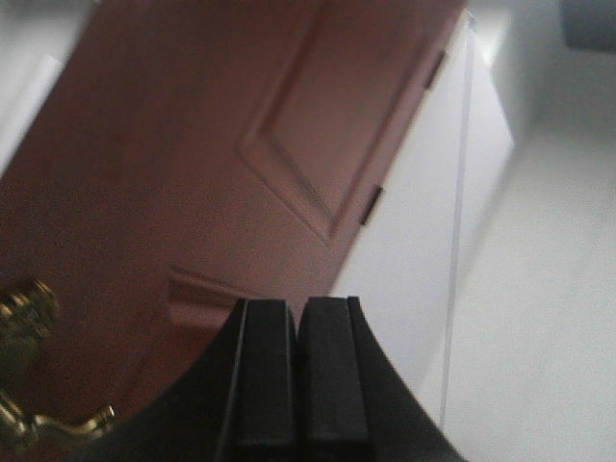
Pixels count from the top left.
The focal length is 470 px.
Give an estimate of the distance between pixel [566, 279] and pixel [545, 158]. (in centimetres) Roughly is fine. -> 67 centimeters
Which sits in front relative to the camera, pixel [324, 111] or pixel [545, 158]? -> pixel [324, 111]
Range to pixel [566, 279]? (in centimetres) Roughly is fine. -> 236 centimeters
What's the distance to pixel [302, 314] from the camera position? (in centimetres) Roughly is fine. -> 11 centimeters
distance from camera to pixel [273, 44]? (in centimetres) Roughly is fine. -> 68 centimeters
